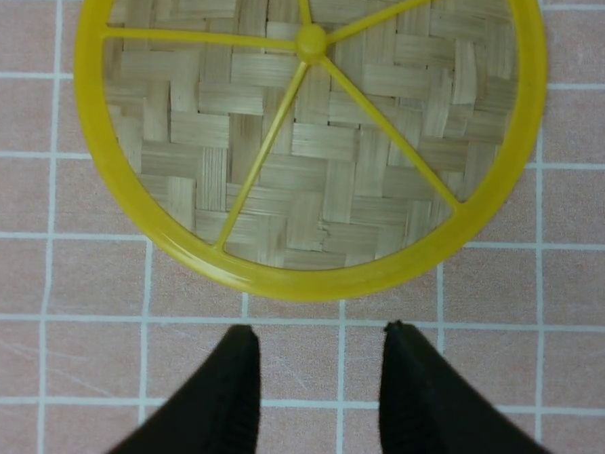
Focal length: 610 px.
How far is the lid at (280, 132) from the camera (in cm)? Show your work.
Real size ≈ 20.7 cm
Opposite edges: (85, 132), (536, 132)
Size in pixels = 536 − 85 = 451 px
Distance = focal length × real size ÷ size in pixels = 610 × 20.7 ÷ 451 = 28.0 cm
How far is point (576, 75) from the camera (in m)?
0.301
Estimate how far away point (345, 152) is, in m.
0.270
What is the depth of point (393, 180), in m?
0.274
